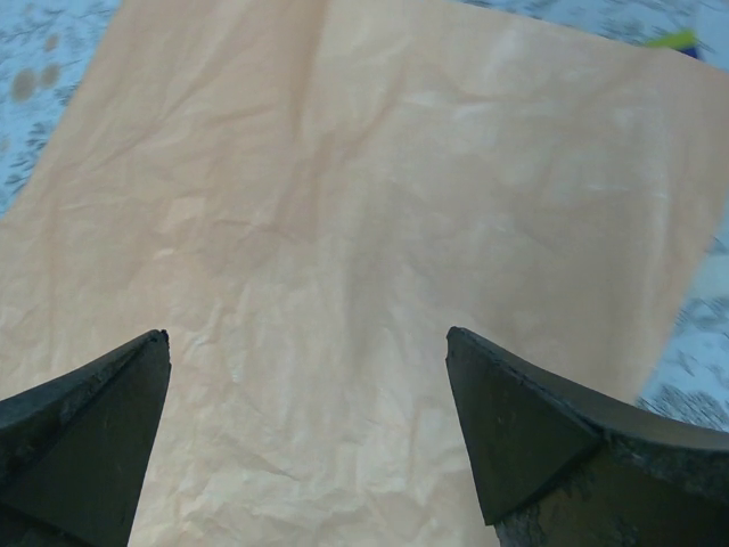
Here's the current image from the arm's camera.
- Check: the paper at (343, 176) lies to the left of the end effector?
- no
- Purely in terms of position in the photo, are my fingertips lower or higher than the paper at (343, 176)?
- The fingertips are lower in the photo.
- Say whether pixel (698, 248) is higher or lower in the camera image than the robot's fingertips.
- In the camera image, pixel (698, 248) appears higher than the robot's fingertips.
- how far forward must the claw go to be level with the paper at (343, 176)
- Roughly 18.2 centimetres ahead of the tips.
